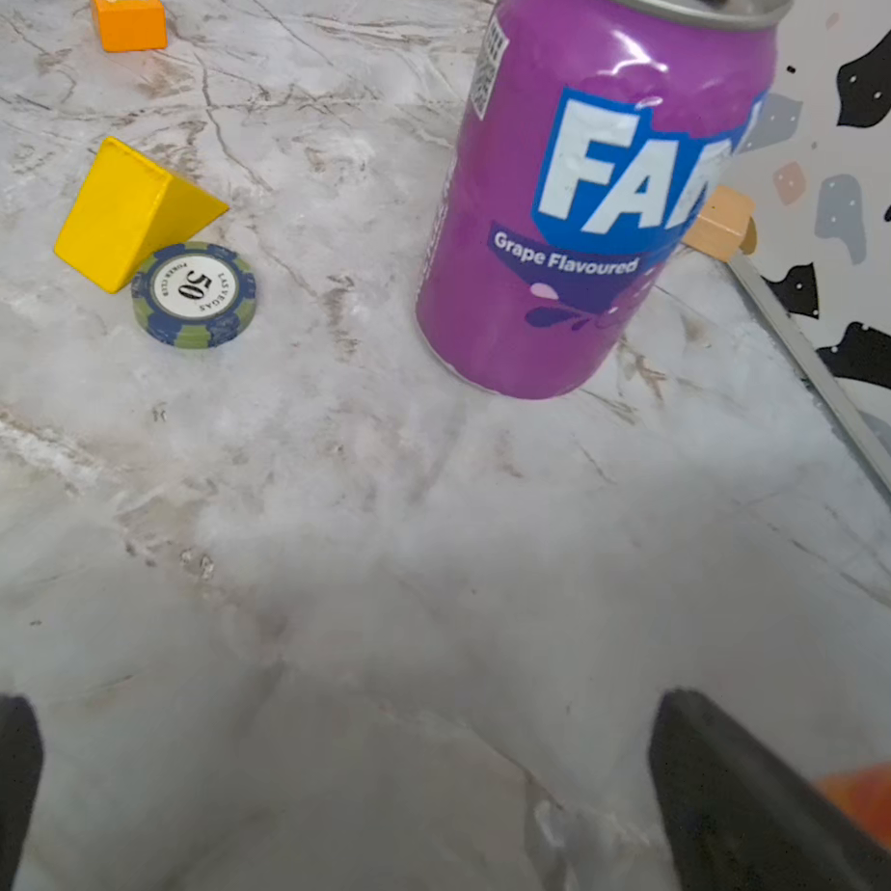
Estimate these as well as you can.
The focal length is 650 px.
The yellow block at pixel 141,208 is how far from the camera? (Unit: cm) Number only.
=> 21.0
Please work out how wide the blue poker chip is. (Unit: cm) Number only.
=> 3.9
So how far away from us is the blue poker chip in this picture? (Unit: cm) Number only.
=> 21.3
